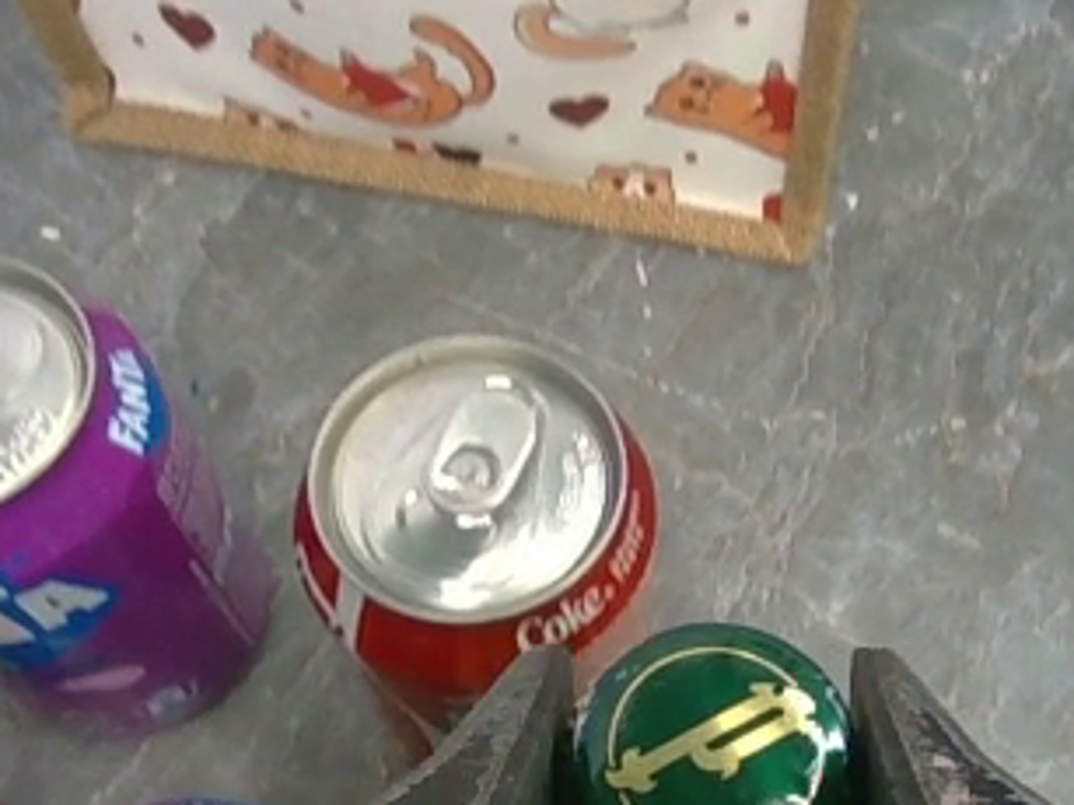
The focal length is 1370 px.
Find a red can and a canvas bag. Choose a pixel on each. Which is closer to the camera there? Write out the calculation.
Red can: at (477, 512), depth ≈ 23.1 cm
Canvas bag: at (561, 12), depth ≈ 31.8 cm
Depths: 23.1 < 31.8
Closer to the camera: red can
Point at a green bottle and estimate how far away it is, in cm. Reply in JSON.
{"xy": [708, 799], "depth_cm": 11.4}
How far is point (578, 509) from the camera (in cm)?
23.6
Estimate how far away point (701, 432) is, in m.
0.369
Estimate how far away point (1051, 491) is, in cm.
37.0
